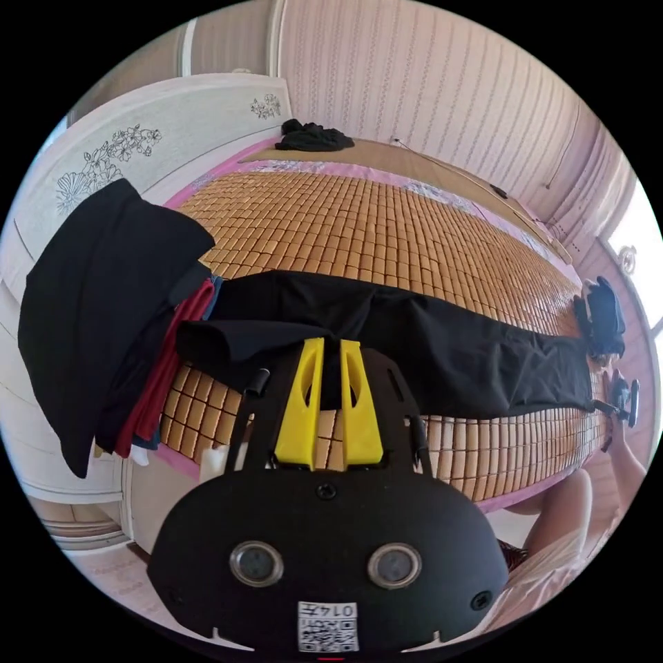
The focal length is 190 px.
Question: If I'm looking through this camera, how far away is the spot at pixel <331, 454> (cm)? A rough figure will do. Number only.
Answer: 24

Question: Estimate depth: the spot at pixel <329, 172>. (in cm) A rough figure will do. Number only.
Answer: 64

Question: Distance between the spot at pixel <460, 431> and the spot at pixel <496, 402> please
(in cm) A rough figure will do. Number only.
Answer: 8

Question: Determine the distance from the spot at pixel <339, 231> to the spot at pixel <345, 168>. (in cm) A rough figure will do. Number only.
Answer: 57

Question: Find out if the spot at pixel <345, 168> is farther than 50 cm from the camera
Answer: yes

